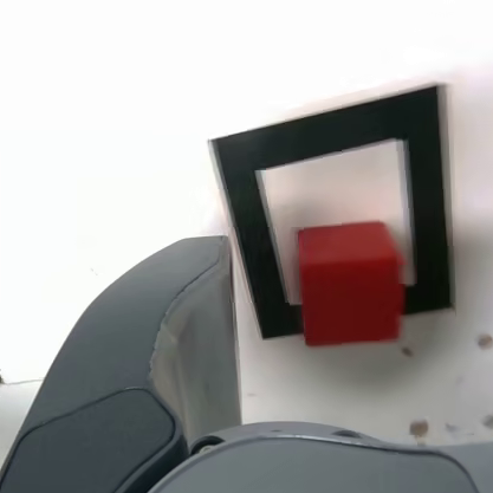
> Is the red cube located at (350,263) less than 0.08 m wide from edge to edge?
yes
> With the gripper camera fixed, should the red cube located at (350,263) be shifted right or left to centre it horizontally?
left
